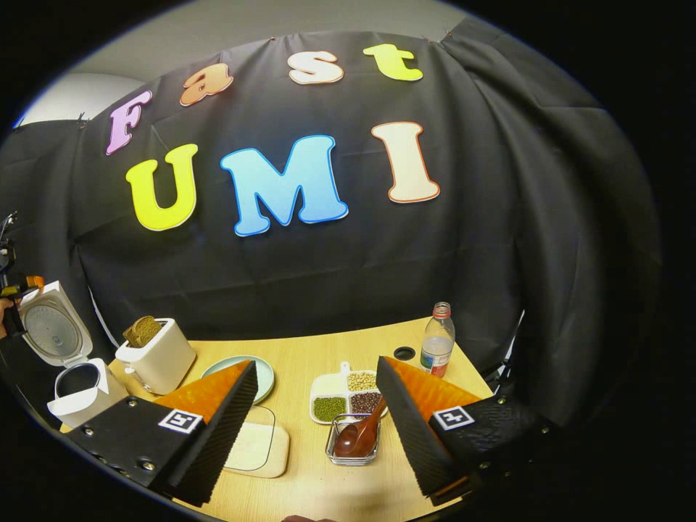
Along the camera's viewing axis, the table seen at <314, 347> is 24.0 inches out.
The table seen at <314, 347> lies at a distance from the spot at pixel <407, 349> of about 10.1 inches.
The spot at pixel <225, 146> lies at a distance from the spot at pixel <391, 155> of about 20.1 inches.
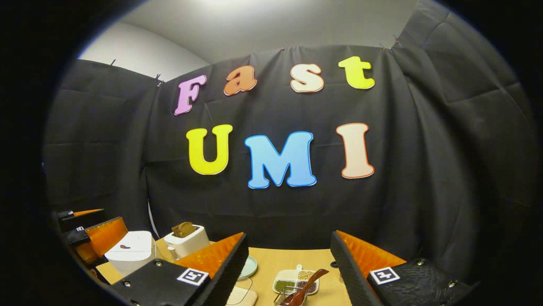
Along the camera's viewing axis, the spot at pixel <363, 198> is 28.0 inches out.
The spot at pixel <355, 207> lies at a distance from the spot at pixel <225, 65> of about 50.2 inches.
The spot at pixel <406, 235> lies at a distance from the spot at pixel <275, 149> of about 34.4 inches.
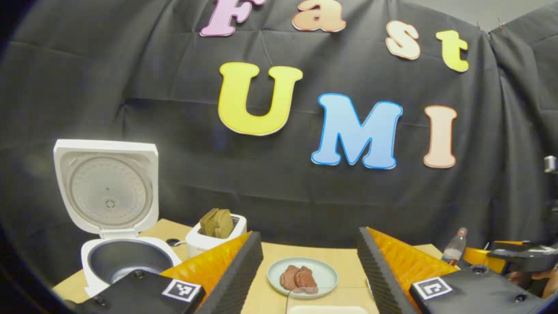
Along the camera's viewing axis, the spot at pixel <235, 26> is 33.8 inches out.
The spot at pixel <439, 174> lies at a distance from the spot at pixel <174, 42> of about 57.4 inches.
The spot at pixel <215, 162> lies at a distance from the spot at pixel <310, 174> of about 16.0 inches.
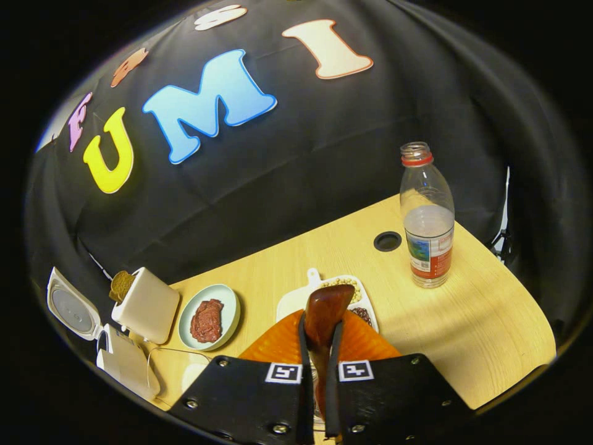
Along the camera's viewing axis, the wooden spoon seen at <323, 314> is 3.8 inches out.
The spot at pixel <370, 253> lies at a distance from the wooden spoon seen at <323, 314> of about 11.0 inches.
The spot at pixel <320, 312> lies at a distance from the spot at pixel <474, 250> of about 11.7 inches.
